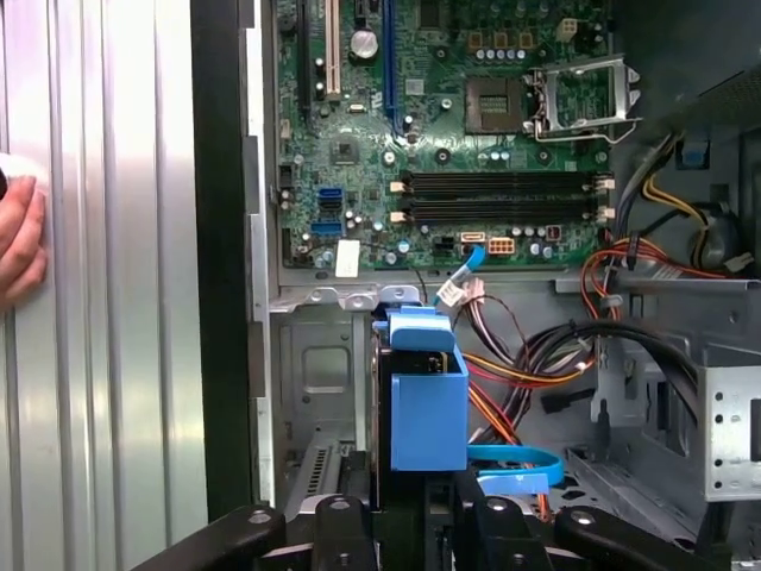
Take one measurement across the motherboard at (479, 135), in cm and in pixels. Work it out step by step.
Actual size: about 22.8 cm
Endpoints: (278, 135), (598, 135)
Size in pixels = 598 - 278 = 320 px
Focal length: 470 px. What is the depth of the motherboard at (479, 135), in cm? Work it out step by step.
Depth = focal length * actual size / size in pixels = 470 * 22.8 / 320 = 33.5 cm
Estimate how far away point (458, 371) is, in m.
0.127
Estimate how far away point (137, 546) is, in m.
0.367
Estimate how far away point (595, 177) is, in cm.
33.2
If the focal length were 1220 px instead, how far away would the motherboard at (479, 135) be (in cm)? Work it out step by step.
Depth = focal length * actual size / size in pixels = 1220 * 22.8 / 320 = 86.9 cm
